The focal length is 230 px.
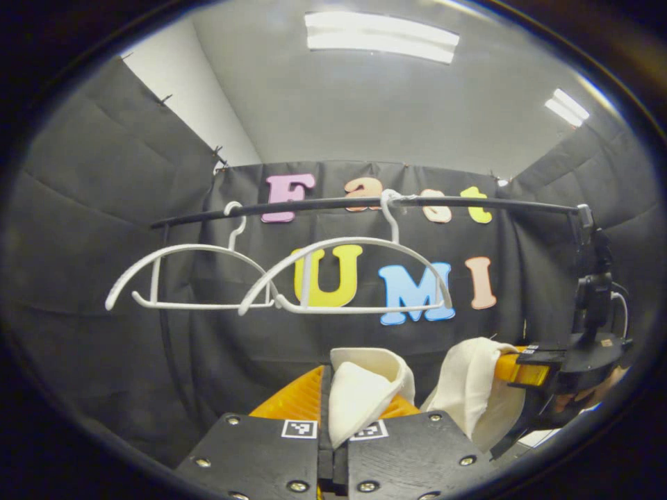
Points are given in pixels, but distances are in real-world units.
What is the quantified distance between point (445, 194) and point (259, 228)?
1.086 metres

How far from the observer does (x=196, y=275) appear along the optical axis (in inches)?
38.48

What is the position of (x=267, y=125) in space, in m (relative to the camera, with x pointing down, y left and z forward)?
(-1.626, 0.760, 2.098)

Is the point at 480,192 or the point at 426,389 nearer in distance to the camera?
the point at 426,389

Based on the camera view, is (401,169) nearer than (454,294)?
No

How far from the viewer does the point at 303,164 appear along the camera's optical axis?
4.252ft

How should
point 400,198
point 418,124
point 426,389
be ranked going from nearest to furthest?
point 400,198
point 426,389
point 418,124

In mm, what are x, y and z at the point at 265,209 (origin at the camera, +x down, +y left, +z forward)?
(-78, 115, 355)

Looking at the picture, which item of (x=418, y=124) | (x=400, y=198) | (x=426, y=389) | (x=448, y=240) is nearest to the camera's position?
(x=400, y=198)

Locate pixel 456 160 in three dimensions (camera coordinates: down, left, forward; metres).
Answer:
(-1.310, -1.586, 2.333)

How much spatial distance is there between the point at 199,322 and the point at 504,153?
3444 mm

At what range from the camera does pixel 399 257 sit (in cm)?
106.9

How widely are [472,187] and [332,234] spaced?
92.7 cm

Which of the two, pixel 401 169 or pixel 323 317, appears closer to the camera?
pixel 323 317

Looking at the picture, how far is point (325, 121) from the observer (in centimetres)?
204.9

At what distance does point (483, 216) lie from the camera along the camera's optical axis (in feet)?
3.398

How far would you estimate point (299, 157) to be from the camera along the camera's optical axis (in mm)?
2657

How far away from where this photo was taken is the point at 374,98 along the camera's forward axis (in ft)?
5.654

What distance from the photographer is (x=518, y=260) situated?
0.850m

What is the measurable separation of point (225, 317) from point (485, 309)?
123.6 cm

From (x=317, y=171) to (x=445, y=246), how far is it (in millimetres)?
881

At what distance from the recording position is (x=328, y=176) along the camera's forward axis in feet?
4.173

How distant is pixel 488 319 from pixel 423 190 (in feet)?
2.944
